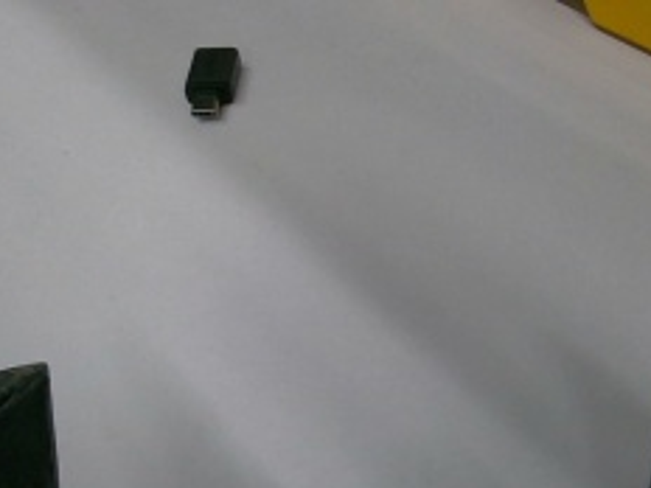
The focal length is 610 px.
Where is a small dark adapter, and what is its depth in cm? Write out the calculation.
Pixel: (214, 71)
Opposite edges: (186, 84), (237, 84)
Size in the image = 237 - 186 = 51 px
Physical size ≈ 1.5 cm
Depth = focal length * physical size / size in the image = 610 * 1.5 / 51 = 17.9 cm
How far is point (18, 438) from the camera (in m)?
0.076
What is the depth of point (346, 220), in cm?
16.2
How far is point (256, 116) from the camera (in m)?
0.186
